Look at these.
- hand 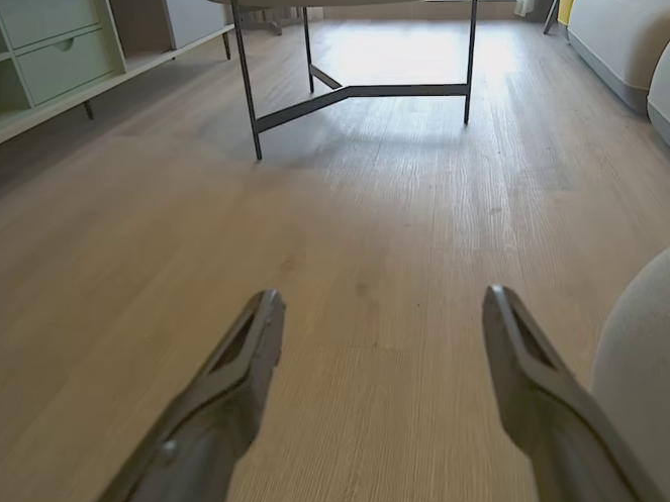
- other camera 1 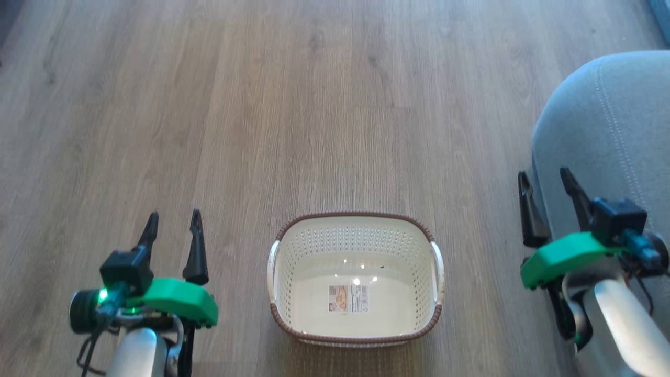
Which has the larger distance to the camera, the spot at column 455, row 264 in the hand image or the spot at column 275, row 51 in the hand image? spot at column 275, row 51 in the hand image
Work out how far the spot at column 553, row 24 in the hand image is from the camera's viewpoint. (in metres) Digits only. 2.73
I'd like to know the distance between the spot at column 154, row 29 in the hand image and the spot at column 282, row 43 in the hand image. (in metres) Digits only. 0.90
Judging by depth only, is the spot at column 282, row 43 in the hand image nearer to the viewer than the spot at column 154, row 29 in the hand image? no
